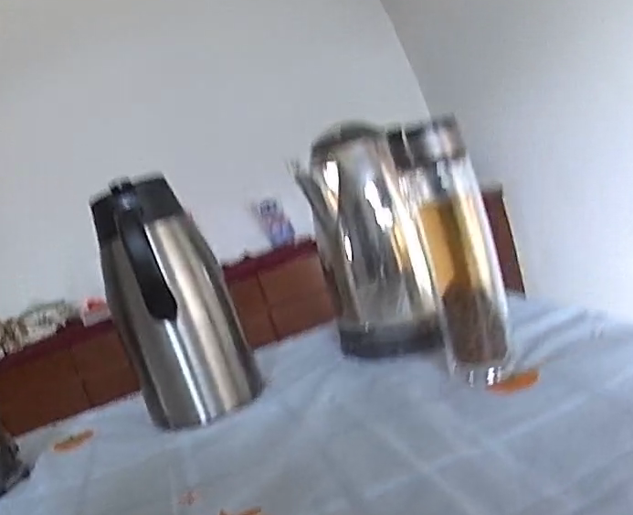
> Estimate the distance that separates the spot at pixel (540, 169) and the spot at pixel (309, 240). I need it in meters.
Estimated: 1.11 meters.
> Determine whether the spot at pixel (540, 169) is positioned farther from the camera than the spot at pixel (174, 332).
Yes.
> Depth estimate for the spot at pixel (490, 136), please. I need it in meters.
Around 2.48 meters.
